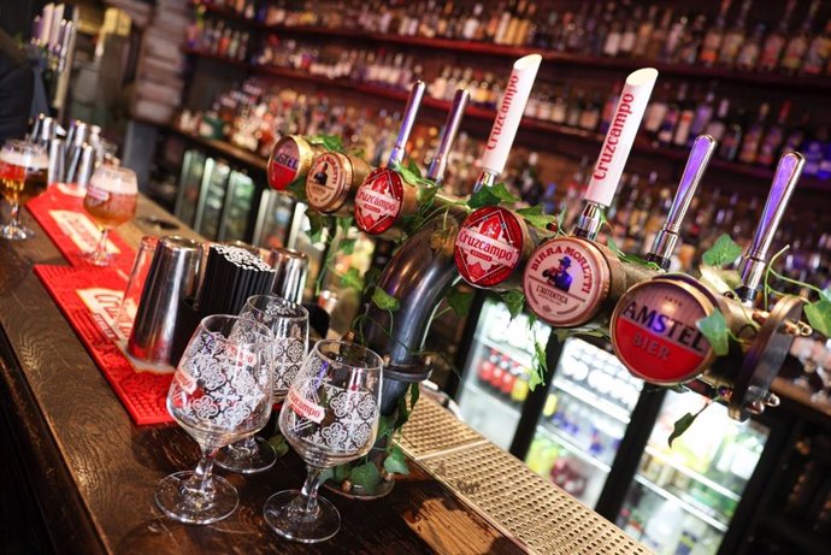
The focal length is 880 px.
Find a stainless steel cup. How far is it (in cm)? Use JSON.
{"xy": [164, 297], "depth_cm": 101.4}
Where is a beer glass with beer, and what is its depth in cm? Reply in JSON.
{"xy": [110, 205], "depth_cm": 130.9}
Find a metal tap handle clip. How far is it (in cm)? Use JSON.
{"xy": [768, 224], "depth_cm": 75.7}
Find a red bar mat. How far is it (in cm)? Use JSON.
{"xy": [100, 340], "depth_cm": 105.2}
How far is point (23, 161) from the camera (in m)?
1.35
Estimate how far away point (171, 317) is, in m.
1.02
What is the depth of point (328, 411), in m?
0.80
